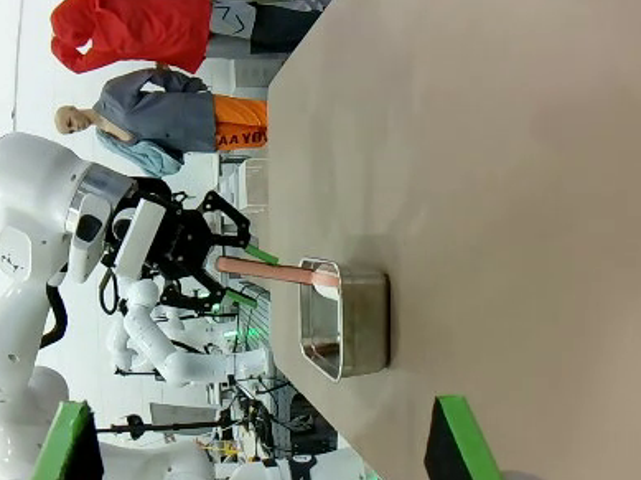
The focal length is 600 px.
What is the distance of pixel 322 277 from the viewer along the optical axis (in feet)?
2.117

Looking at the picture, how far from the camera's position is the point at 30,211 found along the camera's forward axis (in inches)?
23.69

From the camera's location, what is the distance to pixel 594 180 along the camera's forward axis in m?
0.315

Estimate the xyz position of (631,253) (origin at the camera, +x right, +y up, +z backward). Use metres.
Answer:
(0.165, -0.006, -0.287)

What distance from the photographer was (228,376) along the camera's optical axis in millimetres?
2193

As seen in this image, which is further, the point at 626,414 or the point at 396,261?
the point at 396,261

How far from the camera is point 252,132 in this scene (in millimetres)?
3571

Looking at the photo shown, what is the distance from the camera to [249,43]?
11.825 feet

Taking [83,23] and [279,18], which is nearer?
[83,23]

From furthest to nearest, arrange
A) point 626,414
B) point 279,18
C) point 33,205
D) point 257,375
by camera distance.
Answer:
point 279,18 > point 257,375 > point 33,205 > point 626,414

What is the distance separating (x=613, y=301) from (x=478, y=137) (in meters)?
0.183

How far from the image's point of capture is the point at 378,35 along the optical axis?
626 millimetres

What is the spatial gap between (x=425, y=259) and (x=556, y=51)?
243 millimetres

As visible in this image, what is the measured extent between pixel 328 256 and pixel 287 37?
3.077 m

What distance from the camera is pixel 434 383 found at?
516 millimetres

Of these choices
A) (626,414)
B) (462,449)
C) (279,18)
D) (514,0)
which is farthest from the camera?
(279,18)

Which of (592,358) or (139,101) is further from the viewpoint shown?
(139,101)

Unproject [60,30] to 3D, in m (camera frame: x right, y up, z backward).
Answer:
(-1.376, 1.137, -2.855)

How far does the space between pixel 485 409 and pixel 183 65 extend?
10.880 ft

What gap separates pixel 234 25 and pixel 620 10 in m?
3.493

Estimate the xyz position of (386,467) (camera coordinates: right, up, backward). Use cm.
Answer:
(7.5, -24.9, -62.2)

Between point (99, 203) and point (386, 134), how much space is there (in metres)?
0.303

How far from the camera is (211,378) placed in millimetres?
2173
